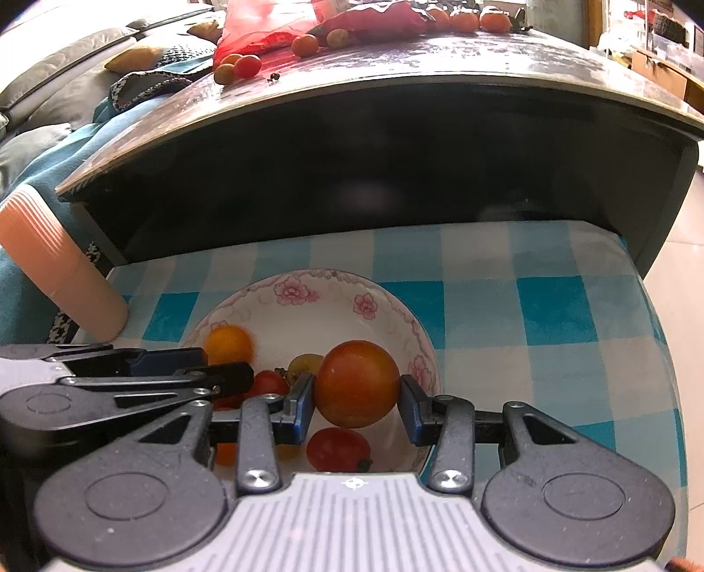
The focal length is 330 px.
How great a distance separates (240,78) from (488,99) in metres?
0.26

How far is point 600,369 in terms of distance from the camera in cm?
16.8

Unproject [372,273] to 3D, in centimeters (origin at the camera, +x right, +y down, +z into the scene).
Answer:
(1.4, -2.5, 25.8)

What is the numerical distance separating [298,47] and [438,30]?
18.8cm

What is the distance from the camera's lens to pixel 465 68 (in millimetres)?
151

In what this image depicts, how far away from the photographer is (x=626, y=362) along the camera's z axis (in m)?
0.16

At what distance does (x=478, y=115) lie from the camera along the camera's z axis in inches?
6.81

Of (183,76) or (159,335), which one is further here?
(183,76)

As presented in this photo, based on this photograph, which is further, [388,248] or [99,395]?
[388,248]

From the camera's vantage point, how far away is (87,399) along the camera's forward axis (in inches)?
3.36

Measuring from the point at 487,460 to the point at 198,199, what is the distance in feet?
0.98

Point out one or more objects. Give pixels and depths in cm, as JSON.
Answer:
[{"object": "floral bowl", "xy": [308, 286], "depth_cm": 23.0}, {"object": "reddish-orange fruit", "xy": [356, 383], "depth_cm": 12.4}]

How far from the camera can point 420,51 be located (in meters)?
0.21

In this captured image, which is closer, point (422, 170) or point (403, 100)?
point (403, 100)

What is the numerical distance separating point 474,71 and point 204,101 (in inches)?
9.33

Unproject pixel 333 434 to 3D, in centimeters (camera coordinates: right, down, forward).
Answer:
(-1.1, 6.7, 16.2)

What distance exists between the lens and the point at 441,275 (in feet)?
0.79

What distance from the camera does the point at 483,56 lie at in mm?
177
